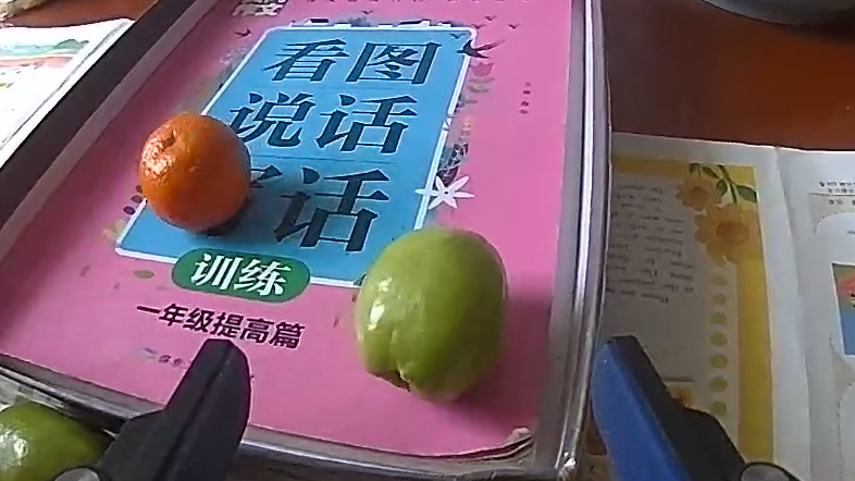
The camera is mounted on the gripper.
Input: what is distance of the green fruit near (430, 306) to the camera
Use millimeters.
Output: 158 millimeters
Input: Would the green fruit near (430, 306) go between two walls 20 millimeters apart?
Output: No
